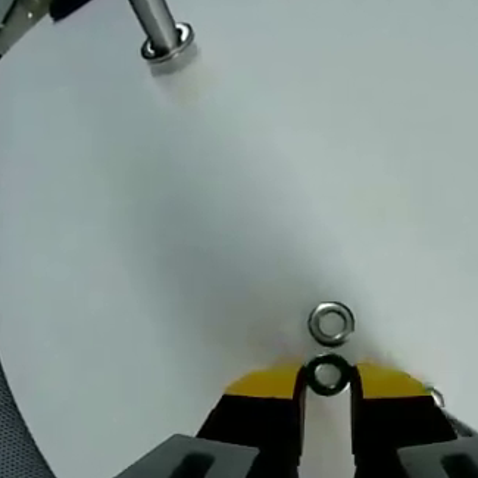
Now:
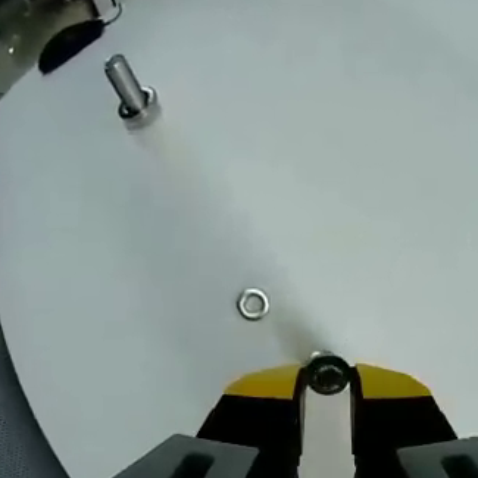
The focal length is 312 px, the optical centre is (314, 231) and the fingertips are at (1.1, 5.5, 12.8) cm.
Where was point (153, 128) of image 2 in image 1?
[185, 74]
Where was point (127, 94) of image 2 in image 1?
[154, 27]
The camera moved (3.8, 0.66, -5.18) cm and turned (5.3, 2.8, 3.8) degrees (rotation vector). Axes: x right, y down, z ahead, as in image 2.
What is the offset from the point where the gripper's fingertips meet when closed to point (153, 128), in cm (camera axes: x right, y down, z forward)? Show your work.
In image 1: (185, 74)
Lens distortion: too large to triangulate
Estimated depth: about 22.2 cm
Right of the camera: about -13.2 cm
Down from the camera: about -8.5 cm
Offset = (right, down, depth) - fingertips = (-13.2, -8.5, 22.2) - (1.1, 5.5, 12.8) = (-14.3, -14.0, 9.4) cm
Between the fingers? no
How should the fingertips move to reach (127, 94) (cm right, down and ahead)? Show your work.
In image 1: (154, 27)
Lens distortion: too large to triangulate
Estimated depth: about 19.4 cm
Right of the camera: about -14.6 cm
Down from the camera: about -10.7 cm
Offset = (right, down, depth) - fingertips = (-14.6, -10.7, 19.4) - (1.1, 5.5, 12.8) = (-15.7, -16.2, 6.6) cm
Between the fingers? no
